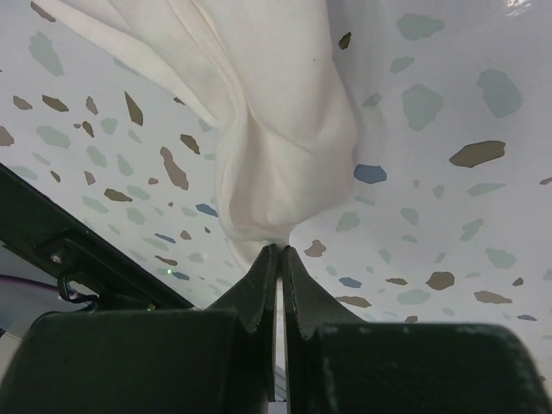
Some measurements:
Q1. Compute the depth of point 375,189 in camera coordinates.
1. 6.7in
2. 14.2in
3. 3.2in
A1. 1.

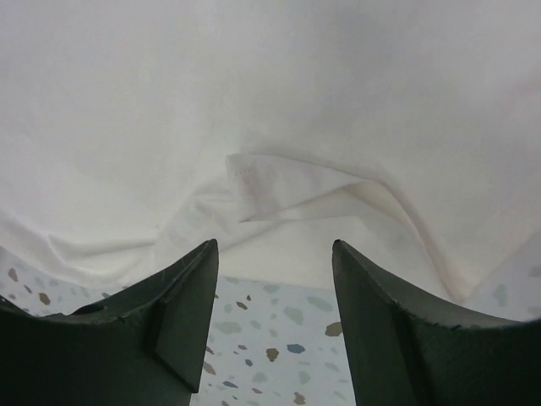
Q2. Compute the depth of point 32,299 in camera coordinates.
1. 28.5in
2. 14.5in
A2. 2.

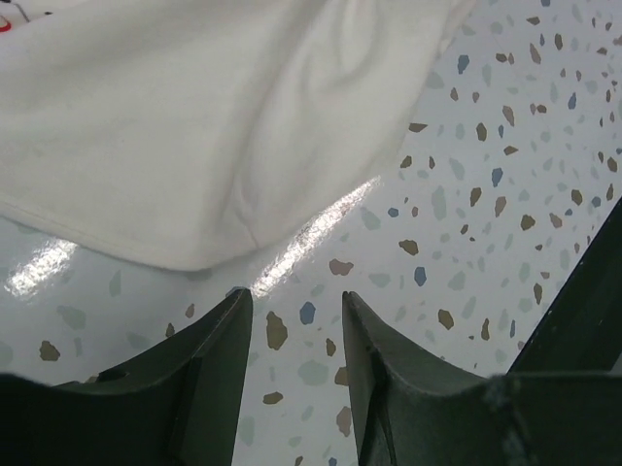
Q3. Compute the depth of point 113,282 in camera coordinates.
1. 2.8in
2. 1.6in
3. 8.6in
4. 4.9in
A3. 3.

